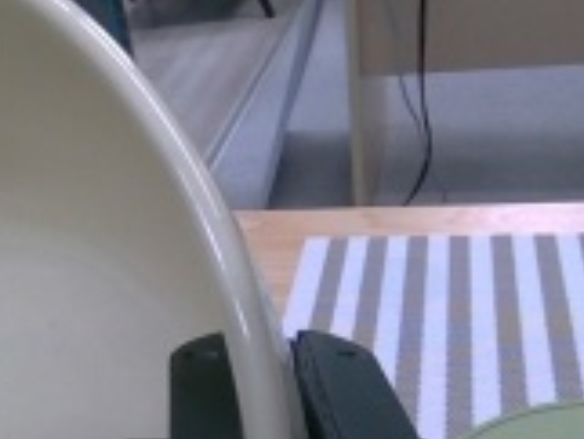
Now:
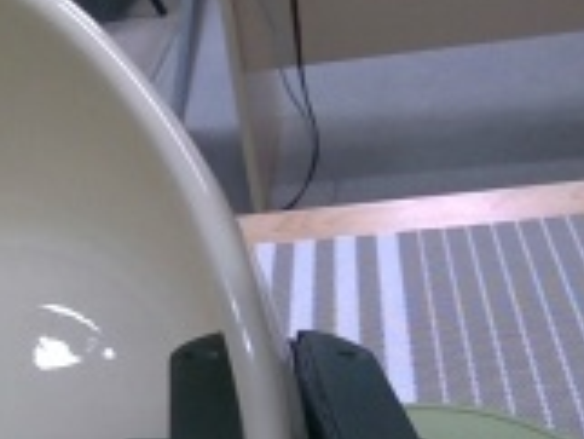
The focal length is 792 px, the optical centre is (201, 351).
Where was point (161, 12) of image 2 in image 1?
[269, 14]
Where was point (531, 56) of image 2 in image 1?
out of view
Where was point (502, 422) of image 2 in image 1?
out of view
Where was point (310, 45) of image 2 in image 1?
[433, 53]
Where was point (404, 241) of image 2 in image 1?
out of view
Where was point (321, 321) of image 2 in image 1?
[503, 311]
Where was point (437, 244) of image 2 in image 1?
out of view
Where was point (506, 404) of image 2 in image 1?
out of view
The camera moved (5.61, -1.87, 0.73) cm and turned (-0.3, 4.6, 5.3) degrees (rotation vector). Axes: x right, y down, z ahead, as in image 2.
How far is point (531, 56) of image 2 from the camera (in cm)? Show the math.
In image 1: out of view, so can't triangulate
Depth ~ 216.0 cm
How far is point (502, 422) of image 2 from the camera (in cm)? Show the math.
In image 1: out of view, so can't triangulate
Depth ~ 31.3 cm
